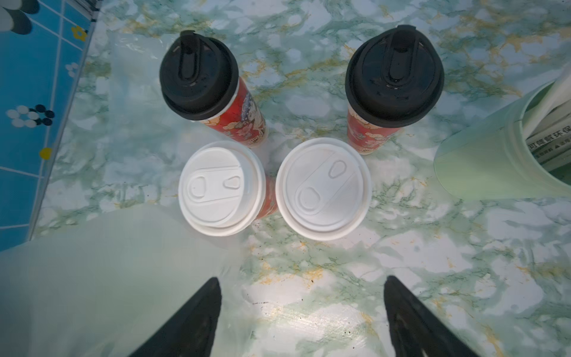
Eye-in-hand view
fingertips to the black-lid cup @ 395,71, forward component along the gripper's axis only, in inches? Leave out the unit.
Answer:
5.4
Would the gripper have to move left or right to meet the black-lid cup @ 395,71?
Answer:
right
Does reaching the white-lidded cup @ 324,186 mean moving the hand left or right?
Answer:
right
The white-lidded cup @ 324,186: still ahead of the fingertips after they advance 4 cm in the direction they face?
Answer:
Yes.
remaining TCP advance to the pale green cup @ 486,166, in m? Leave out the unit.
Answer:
0.151
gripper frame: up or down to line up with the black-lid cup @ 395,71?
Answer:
up
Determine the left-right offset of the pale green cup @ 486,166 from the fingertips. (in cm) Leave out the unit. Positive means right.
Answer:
21.9
